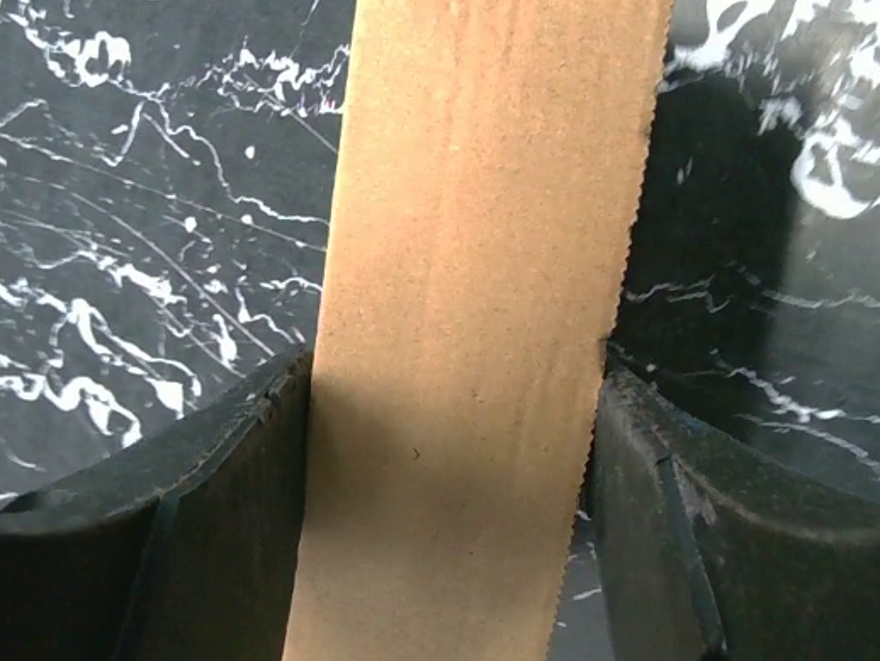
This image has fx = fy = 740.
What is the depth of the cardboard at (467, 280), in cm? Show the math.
Real size ≈ 4.9 cm
Edge pixels: (326, 265), (616, 297)
Size in pixels = √((616 − 326)² + (297 − 265)²) = 292 px
Distance from the camera = focal length × real size / size in pixels = 740 × 4.9 / 292 = 12.4 cm
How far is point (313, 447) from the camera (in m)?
0.128
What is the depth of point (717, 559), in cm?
7.0
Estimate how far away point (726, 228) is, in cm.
19.5
